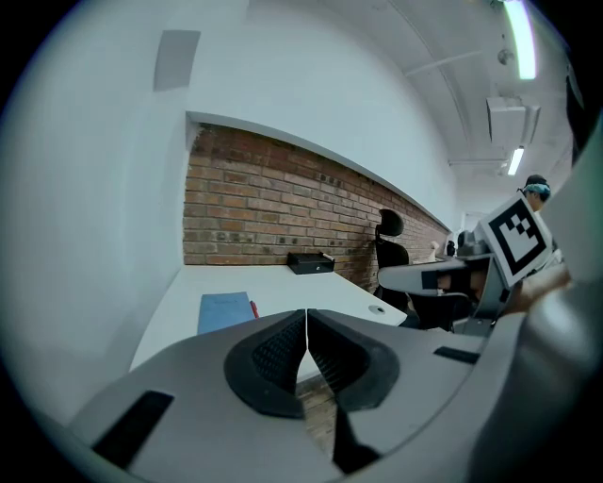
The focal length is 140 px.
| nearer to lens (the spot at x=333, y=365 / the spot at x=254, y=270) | The spot at x=333, y=365. |
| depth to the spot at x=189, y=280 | 18.2 inches. |
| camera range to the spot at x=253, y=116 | 18.2 inches. |
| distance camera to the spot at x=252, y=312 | 14.7 inches. |
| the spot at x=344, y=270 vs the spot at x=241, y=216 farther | The spot at x=344, y=270. |
